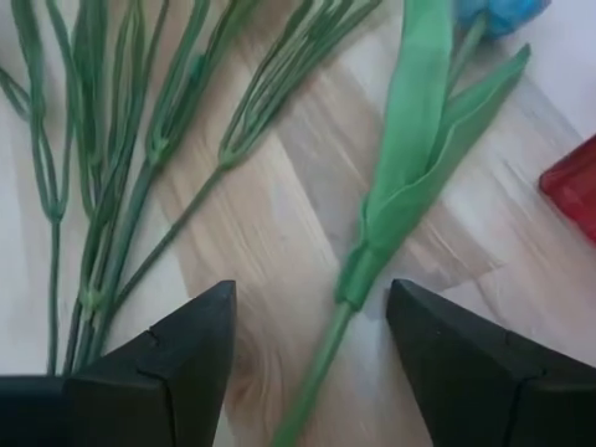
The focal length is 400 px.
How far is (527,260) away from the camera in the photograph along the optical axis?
0.355 feet

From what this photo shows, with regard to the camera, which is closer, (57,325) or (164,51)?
(57,325)

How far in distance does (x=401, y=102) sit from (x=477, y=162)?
0.03 meters

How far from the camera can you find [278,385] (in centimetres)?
9.8

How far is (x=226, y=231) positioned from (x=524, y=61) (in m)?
0.10

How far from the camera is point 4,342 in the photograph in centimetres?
10.5

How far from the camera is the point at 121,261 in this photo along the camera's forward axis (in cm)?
11.0

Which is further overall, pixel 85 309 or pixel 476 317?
pixel 85 309

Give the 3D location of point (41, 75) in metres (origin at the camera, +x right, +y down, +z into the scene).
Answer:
(-0.088, -0.051, 0.133)

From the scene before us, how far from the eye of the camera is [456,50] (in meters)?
0.13

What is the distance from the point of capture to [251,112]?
0.12 meters

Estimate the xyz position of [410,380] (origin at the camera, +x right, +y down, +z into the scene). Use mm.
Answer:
(26, 37, 96)

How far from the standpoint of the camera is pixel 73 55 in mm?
132

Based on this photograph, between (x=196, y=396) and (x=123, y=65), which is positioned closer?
(x=196, y=396)

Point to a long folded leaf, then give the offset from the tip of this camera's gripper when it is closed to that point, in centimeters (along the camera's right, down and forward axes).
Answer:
(376,236), offset (1.5, -1.6, -0.5)

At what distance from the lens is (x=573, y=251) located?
0.11 meters

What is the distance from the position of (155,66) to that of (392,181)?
87 millimetres

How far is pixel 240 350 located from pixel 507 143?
0.313 ft
